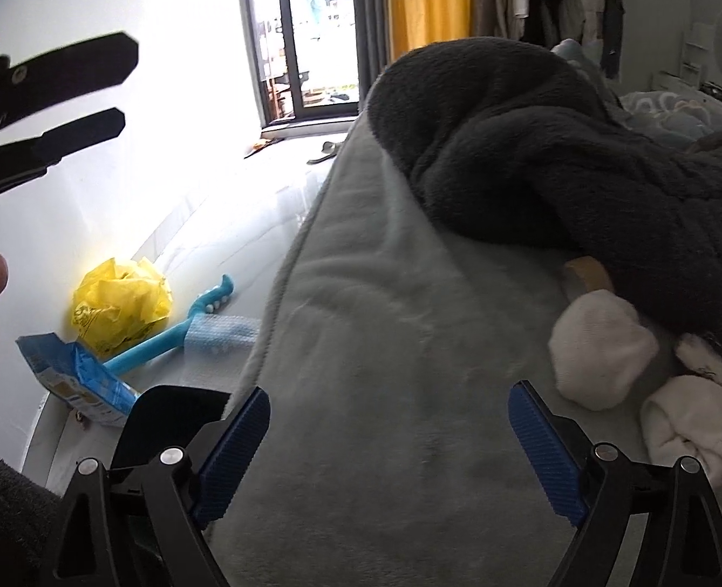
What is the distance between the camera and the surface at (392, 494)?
The surface at (392, 494) sits about 12.7 cm away.
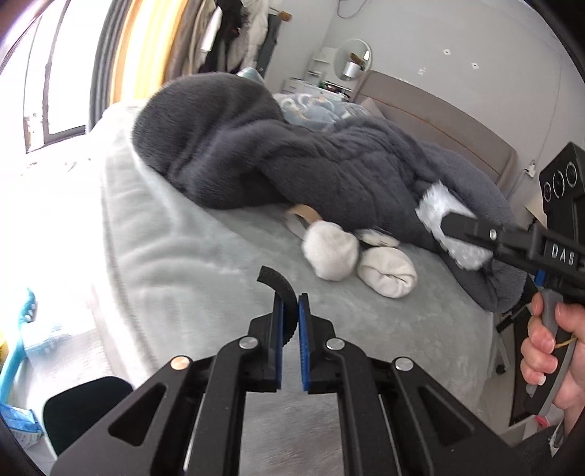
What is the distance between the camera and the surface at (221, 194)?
The surface at (221, 194) sits about 26.5 cm away.
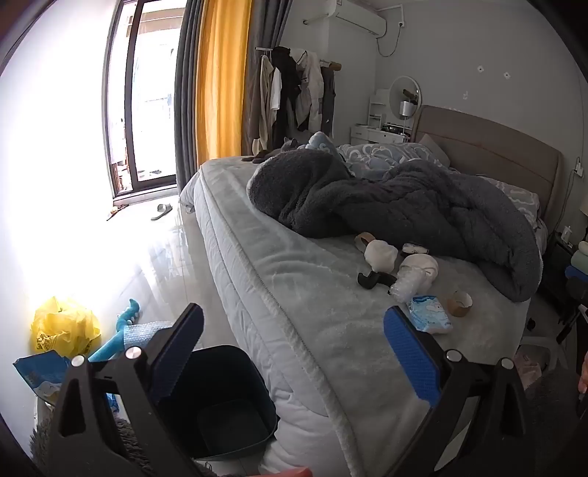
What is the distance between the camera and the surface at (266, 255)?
The surface at (266, 255) sits about 42.4 cm away.
